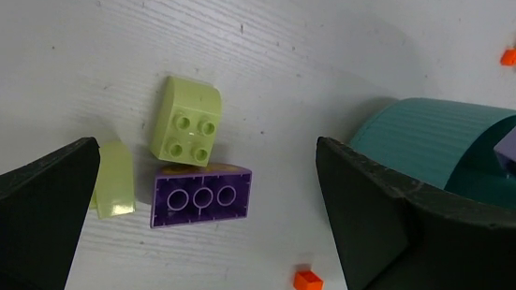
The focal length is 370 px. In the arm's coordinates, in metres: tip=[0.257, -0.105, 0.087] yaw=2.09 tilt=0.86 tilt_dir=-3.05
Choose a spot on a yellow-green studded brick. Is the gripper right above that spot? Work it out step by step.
Yellow-green studded brick: at (189, 121)
Going straight down, the gripper lands at: (156, 119)
Offset right in the image ≈ 0.016 m
Offset up in the image ≈ 0.000 m
Image right, in the arm's axes = (cos(yaw), sin(yaw)) = (cos(2.09), sin(2.09)) = (-0.496, 0.868)
Image up, in the arm's axes = (-sin(yaw), cos(yaw)) = (-0.868, -0.496)
Move = offset right × image right + offset up × image up = 0.016 × (-0.496, 0.868) + 0.000 × (-0.868, -0.496) = (-0.008, 0.014) m
Target = tip + move = (0.257, -0.105) + (-0.008, 0.014) = (0.249, -0.091) m
Distance to move = √((-0.008)² + 0.014²) = 0.016 m
Lined up (within 0.02 m)? 0.016 < 0.02, so yes
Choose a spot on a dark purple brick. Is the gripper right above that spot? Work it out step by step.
Dark purple brick: at (199, 198)
Going straight down, the gripper lands at: (156, 119)
Offset right in the image ≈ 0.025 m
Offset up in the image ≈ -0.050 m
Image right, in the arm's axes = (cos(yaw), sin(yaw)) = (cos(2.09), sin(2.09)) = (-0.496, 0.868)
Image up, in the arm's axes = (-sin(yaw), cos(yaw)) = (-0.868, -0.496)
Move = offset right × image right + offset up × image up = 0.025 × (-0.496, 0.868) + (-0.050) × (-0.868, -0.496) = (0.031, 0.046) m
Target = tip + move = (0.257, -0.105) + (0.031, 0.046) = (0.288, -0.059) m
Distance to move = √(0.031² + 0.046²) = 0.055 m
Lined up (within 0.02 m)? 0.055 ≥ 0.02, so no
